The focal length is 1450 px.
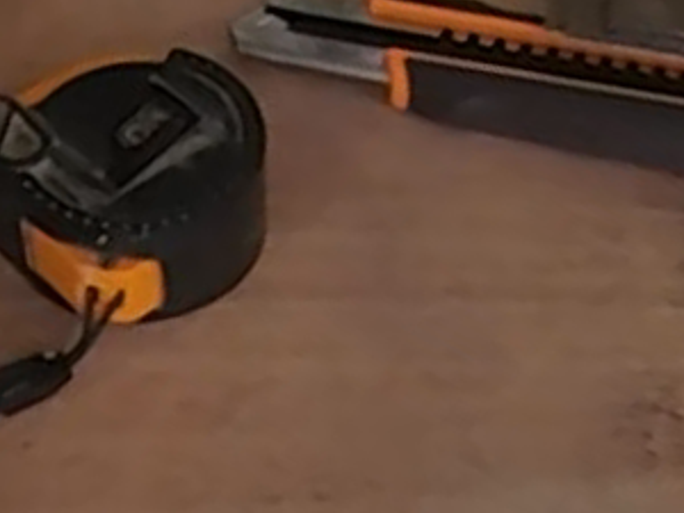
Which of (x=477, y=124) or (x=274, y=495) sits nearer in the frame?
(x=274, y=495)

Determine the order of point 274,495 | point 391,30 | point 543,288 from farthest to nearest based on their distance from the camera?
1. point 391,30
2. point 543,288
3. point 274,495

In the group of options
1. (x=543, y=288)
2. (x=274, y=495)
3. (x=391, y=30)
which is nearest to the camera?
(x=274, y=495)

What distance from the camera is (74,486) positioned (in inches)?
11.94

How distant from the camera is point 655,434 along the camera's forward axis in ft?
1.037

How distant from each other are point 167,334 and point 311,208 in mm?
48

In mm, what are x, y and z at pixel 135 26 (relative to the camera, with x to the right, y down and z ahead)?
(-55, -62, 394)

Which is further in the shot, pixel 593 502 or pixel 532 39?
pixel 532 39

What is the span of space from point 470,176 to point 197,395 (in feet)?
0.292

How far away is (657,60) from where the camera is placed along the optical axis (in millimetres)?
361

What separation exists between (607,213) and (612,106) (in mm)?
28

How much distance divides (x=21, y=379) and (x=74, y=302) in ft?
0.066

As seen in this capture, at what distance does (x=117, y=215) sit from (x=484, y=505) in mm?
97

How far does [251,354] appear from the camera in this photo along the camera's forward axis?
325 millimetres

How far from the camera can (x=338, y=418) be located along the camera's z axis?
31.4 cm

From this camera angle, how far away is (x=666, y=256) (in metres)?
0.345

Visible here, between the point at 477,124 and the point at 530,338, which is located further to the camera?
the point at 477,124

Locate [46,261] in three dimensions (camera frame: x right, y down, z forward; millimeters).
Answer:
(-63, 1, 314)

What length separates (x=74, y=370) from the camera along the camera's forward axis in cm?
31.8

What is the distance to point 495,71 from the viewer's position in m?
0.360

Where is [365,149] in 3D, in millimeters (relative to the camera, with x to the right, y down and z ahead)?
(6, -27, 362)

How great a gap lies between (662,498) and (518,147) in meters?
0.100

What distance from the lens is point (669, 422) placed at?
318 millimetres
